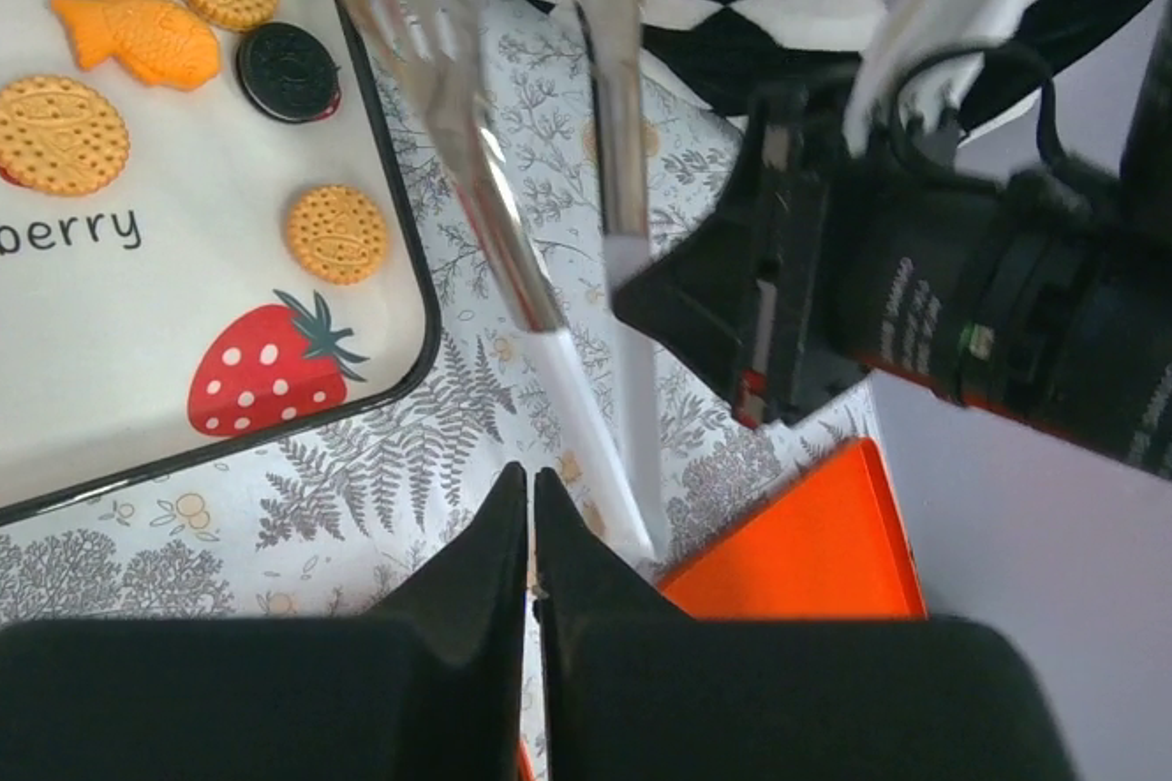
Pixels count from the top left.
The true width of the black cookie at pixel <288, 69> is 47 mm.
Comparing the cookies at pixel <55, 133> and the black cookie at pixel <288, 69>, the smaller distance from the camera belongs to the cookies.
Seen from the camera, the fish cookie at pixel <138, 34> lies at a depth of 312 mm.
